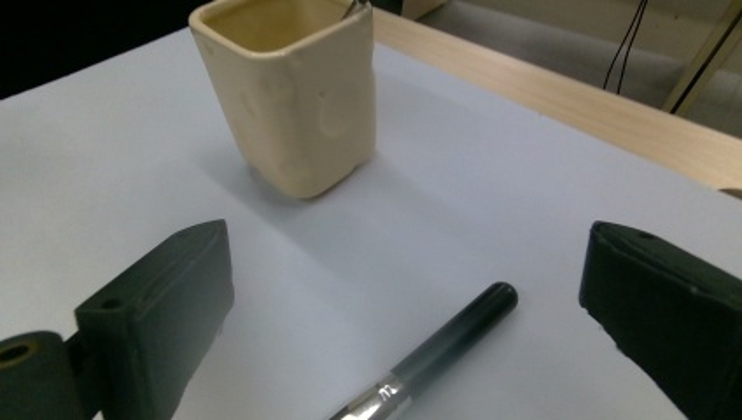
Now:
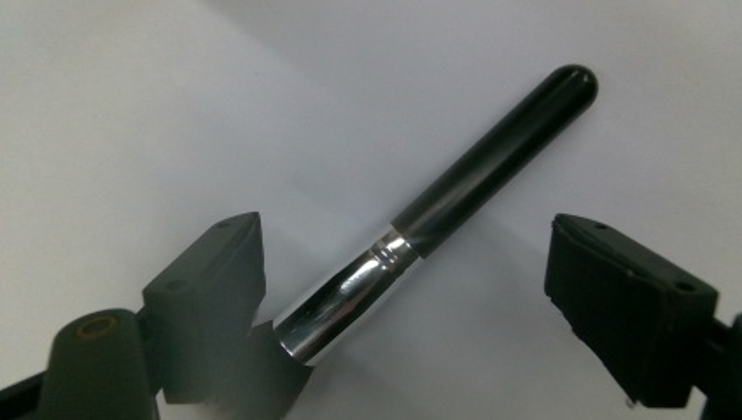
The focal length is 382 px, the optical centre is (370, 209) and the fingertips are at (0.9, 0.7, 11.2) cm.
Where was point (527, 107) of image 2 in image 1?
[476, 303]
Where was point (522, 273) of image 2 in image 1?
out of view
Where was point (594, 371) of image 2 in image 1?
out of view
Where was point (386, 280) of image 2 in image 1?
[383, 413]
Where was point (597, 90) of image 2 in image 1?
[518, 298]
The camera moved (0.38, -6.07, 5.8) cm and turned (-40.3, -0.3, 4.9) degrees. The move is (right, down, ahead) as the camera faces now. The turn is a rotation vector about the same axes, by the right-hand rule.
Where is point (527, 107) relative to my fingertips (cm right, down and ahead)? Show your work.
Match in image 1: (476, 303)
Lens distortion: small
With the camera's turn undone = (476, 303) rotated by (40.3, 0.3, -4.9) degrees = (484, 8)
Shift in y = 8 − 107 = -99 px
Pixels from centre = 8 − 209 = -201 px
Depth = (focal length × move down − pixels from centre × move ahead) / shift = (382 × (-6.07) − (-201) × 5.8) / (-99) = (-2318.74 − (-1165.8)) / (-99) = -1152.94 / (-99) = 11.6 cm
Right of the camera = (x − centre x) × depth / focal length = (527 − 370) × 11.6 / 382 = 4.8 cm
Down from the camera = (y − centre y) × depth / focal length = (107 − 209) × 11.6 / 382 = -3.1 cm
Offset = (right, down, depth) − fingertips = (4.8, -3.1, 11.6) − (0.9, 0.7, 11.2) = (3.9, -3.8, 0.4) cm
Between the fingers? no
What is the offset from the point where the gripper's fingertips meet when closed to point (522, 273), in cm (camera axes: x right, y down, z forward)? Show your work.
Match in image 1: out of view, so can't triangulate
Estimated depth ≈ 13.1 cm
Right of the camera = (x − centre x) × depth / focal length = (522 − 370) × 13.1 / 382 = 5.2 cm
Down from the camera = (y − centre y) × depth / focal length = (273 − 209) × 13.1 / 382 = 2.2 cm
Offset = (right, down, depth) − fingertips = (5.2, 2.2, 13.1) − (0.9, 0.7, 11.2) = (4.3, 1.5, 1.9) cm
Between the fingers? no
